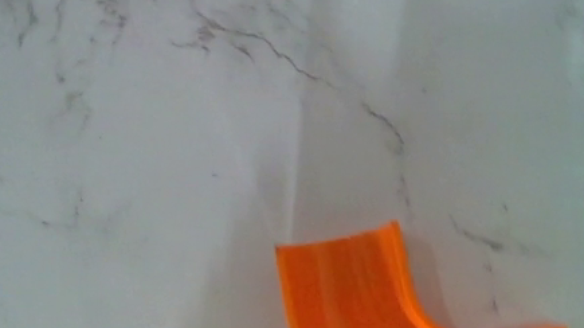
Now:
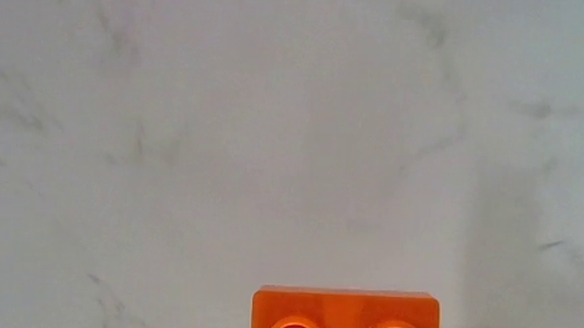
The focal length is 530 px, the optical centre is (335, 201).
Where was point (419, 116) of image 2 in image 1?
[364, 229]
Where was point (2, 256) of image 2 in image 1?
out of view
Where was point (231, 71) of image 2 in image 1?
[179, 150]
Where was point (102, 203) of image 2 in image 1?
[30, 269]
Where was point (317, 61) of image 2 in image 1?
[268, 152]
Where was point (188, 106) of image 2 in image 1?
[131, 180]
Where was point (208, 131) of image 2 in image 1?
[147, 209]
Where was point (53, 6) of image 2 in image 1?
[14, 52]
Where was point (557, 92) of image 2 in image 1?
[515, 225]
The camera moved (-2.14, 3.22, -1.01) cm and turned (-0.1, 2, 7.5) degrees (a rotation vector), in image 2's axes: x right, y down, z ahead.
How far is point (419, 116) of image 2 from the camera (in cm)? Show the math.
Match in image 1: (364, 229)
Lens distortion: small
Without the rotation = (364, 229) rotated by (0.1, -2, -7.5) degrees = (349, 225)
Shift in y = 225 - 116 = 109 px
Pixels from centre = 225 - 201 = 24 px
Depth = (focal length × move down - pixels from centre × move ahead) / shift = (530 × 3.22 - 24 × (-1.01)) / 109 = (1706.6 - (-24.24)) / 109 = 1730.84 / 109 = 15.9 cm
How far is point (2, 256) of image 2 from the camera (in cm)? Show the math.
Match in image 1: out of view, so can't triangulate
Estimated depth ≈ 16.9 cm
